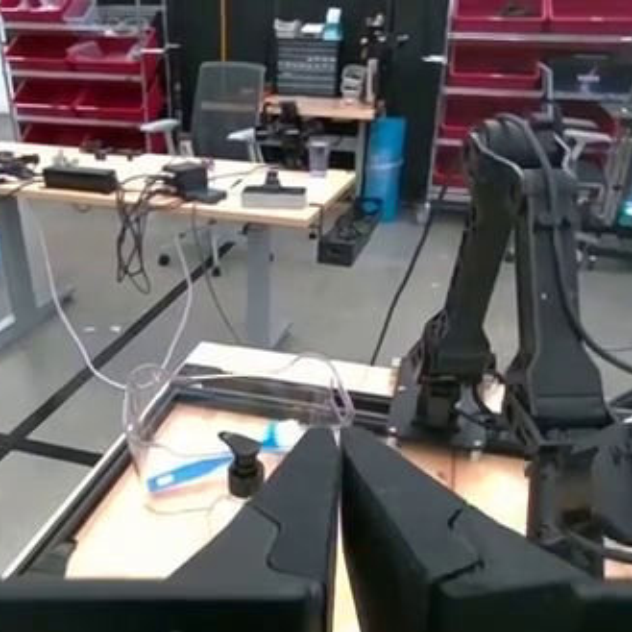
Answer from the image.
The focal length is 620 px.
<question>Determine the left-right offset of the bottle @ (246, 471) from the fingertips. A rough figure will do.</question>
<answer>Estimate: 0.04 m to the left.</answer>
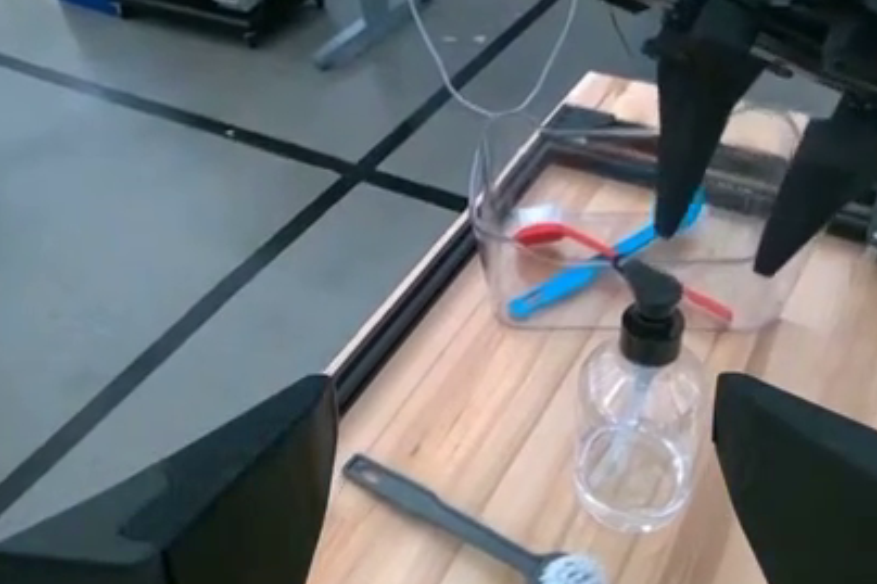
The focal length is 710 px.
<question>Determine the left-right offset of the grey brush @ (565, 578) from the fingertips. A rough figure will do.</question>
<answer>Estimate: 0.04 m to the right.</answer>
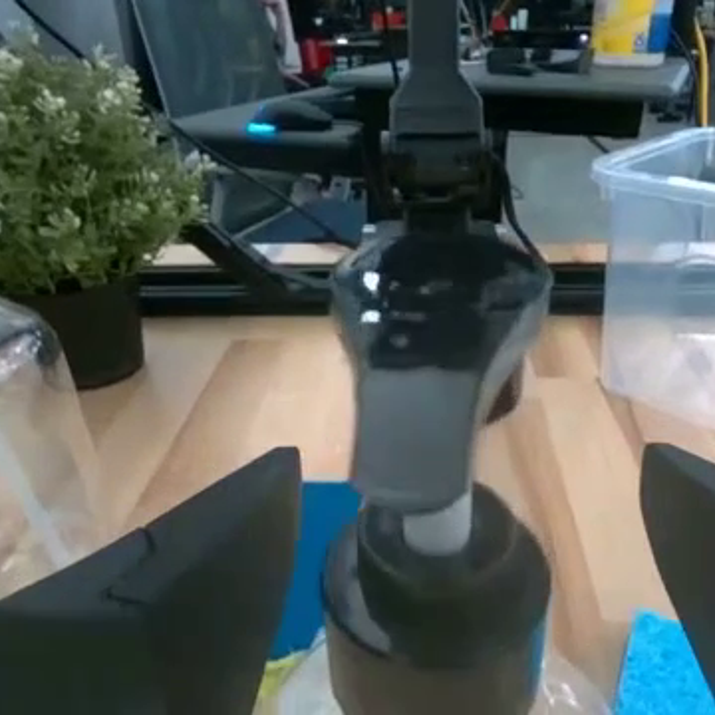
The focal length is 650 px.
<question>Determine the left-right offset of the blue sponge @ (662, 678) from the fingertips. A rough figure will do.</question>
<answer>Estimate: 0.08 m to the right.</answer>
